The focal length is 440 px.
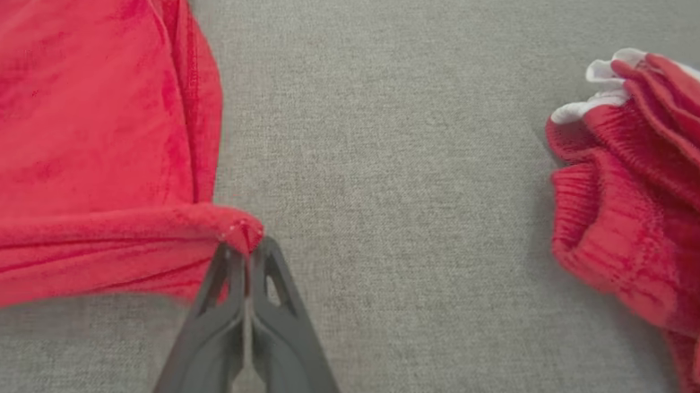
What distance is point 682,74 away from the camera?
0.598 feet

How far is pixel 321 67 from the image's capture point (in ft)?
0.736

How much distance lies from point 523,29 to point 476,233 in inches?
5.86

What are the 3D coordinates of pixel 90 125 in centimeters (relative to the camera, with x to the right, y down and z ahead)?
(-10.9, -3.0, 17.0)

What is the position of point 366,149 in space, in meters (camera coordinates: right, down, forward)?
(0.006, -0.020, 0.193)

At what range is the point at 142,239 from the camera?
0.401 feet

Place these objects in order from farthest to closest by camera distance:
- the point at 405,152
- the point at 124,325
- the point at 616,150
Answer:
the point at 405,152 → the point at 616,150 → the point at 124,325

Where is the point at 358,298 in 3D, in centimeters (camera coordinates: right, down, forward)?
(0.2, 3.5, 15.2)

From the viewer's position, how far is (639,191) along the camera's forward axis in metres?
0.156

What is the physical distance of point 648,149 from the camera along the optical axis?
0.535 ft

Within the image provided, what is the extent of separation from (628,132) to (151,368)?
0.179 meters

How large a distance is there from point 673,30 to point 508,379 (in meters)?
0.254

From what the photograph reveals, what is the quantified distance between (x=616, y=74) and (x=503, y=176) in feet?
0.184

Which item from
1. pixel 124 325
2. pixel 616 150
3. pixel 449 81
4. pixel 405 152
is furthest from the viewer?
pixel 449 81

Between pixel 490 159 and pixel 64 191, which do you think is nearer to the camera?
pixel 64 191

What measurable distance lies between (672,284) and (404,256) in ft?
0.243

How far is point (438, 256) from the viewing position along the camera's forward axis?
0.546 feet

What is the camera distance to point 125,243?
123 mm

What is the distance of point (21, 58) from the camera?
187 mm

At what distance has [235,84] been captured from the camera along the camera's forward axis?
0.210 meters

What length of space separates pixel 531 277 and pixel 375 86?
0.354 feet

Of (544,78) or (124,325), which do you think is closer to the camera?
(124,325)

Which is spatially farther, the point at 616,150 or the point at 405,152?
the point at 405,152
